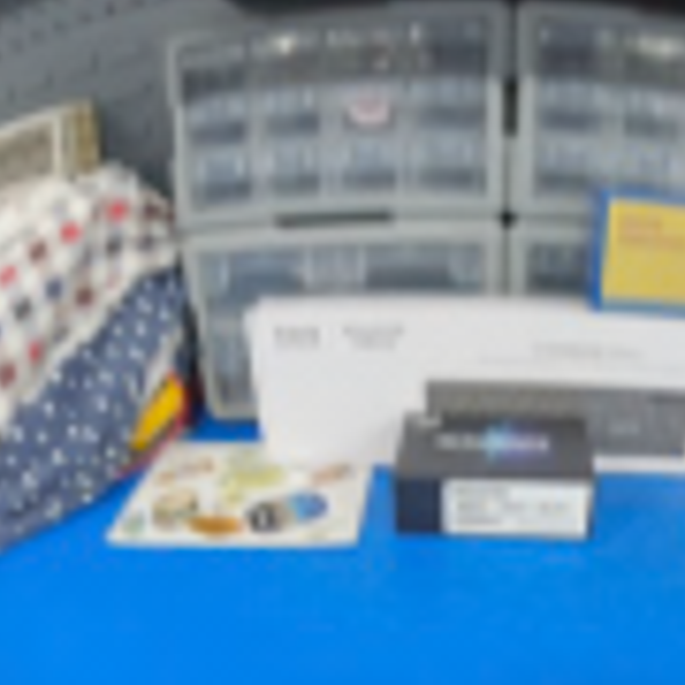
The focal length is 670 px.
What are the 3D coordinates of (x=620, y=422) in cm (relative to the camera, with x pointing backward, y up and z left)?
(-51.4, -6.0, -22.7)

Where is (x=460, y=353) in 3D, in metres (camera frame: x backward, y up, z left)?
(-0.524, -0.008, -0.092)

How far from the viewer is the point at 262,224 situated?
23.35 inches

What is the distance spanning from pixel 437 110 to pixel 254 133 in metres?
0.157

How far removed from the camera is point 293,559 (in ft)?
1.548

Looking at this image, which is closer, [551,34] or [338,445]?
[551,34]

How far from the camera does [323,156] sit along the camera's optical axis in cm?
56.4

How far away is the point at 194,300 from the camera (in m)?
0.628

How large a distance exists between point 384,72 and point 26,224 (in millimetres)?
371

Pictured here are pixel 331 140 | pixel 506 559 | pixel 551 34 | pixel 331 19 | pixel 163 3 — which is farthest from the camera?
pixel 163 3

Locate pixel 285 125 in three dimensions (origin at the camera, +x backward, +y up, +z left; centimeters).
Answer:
(-56.0, 19.1, 5.6)

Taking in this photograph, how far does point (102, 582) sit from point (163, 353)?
8.84 inches

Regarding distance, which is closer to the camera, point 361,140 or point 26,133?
point 361,140

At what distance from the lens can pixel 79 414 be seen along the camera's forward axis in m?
0.551

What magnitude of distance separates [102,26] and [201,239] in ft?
1.220

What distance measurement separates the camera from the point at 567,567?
0.428 meters

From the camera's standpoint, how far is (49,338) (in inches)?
22.06

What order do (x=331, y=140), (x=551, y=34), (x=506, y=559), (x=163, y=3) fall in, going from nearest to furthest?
(x=506, y=559), (x=551, y=34), (x=331, y=140), (x=163, y=3)

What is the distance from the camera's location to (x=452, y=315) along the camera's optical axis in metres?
0.516

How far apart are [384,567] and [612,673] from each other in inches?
7.08

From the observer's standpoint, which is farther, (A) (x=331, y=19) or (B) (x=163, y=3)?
(B) (x=163, y=3)

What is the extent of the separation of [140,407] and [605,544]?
1.374 ft

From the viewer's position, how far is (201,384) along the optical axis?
0.690 m
